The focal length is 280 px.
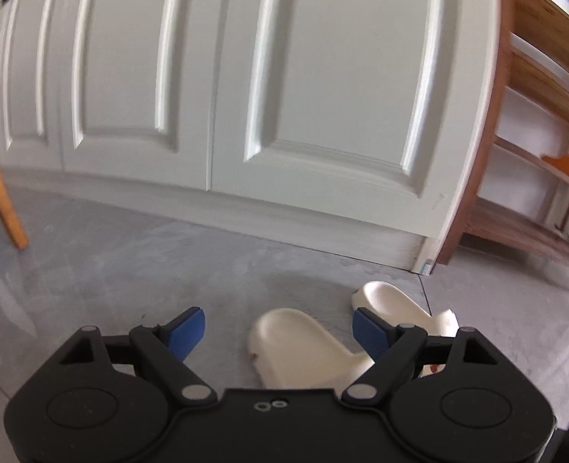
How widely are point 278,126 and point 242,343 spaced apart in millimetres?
320

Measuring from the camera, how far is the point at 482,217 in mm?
566

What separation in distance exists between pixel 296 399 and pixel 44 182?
908mm

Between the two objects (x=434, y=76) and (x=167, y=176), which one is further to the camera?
(x=167, y=176)

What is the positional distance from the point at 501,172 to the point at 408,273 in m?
0.573

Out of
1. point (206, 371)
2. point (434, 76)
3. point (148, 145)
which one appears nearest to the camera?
point (206, 371)

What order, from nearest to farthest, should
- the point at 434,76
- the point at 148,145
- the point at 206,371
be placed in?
the point at 206,371
the point at 434,76
the point at 148,145

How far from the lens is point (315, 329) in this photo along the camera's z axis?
0.314m

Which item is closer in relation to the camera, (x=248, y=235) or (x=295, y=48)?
(x=295, y=48)

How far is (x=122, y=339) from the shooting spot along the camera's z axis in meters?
0.087

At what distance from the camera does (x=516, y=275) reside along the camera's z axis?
52.2cm

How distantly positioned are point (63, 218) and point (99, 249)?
19.9 cm

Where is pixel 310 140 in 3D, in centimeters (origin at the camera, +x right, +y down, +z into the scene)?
(4.1, -14.2, 42.6)

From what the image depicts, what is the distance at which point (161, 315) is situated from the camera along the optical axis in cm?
33.1

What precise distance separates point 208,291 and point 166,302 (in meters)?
0.062

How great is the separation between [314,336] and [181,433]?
27.7 centimetres

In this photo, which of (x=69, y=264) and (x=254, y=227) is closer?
(x=69, y=264)

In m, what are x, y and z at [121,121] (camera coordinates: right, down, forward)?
(-0.321, -0.222, 0.464)

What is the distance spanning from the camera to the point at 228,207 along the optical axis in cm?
52.8

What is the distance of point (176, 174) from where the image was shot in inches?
19.46

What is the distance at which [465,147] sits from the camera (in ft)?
1.220

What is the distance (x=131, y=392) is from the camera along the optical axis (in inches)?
2.14

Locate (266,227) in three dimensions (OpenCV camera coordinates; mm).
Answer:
(-34, -8, 533)
